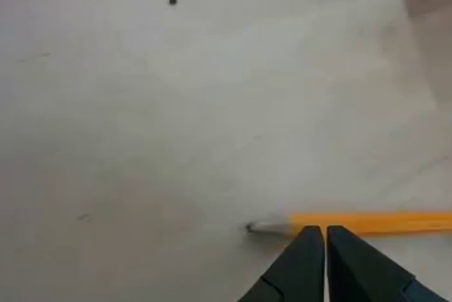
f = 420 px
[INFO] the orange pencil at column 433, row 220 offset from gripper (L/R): Right 4.0 cm
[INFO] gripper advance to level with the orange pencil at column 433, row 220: 3.4 cm
